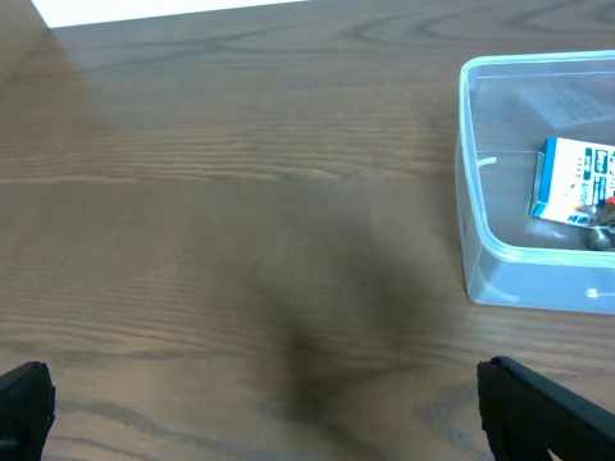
Operator: tell me up or down in the wrist image to point at the container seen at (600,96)
Robot: Needs to go up.
Operator: Need the left-right offset of the container wrt the fingertips. (Unit: centimeters)
Robot: Roughly 26.7 cm to the right.
Operator: Estimate the camera's range to the container. (Unit: centimeters)
Robot: 34.3 cm from the camera.
